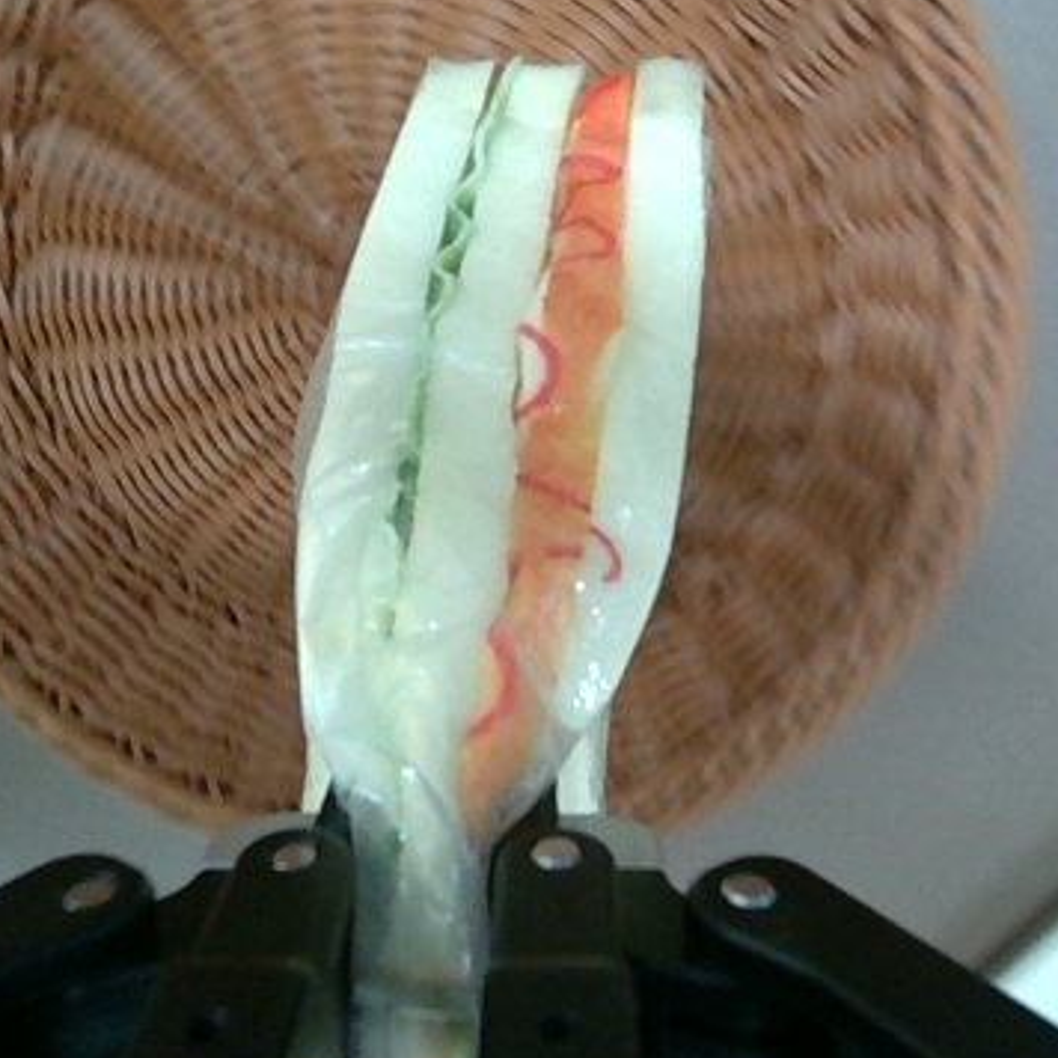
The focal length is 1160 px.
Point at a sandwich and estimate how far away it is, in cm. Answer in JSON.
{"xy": [509, 468], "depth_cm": 14.4}
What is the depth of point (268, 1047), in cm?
8.4
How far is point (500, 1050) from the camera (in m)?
0.084
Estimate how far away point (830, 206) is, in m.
0.281
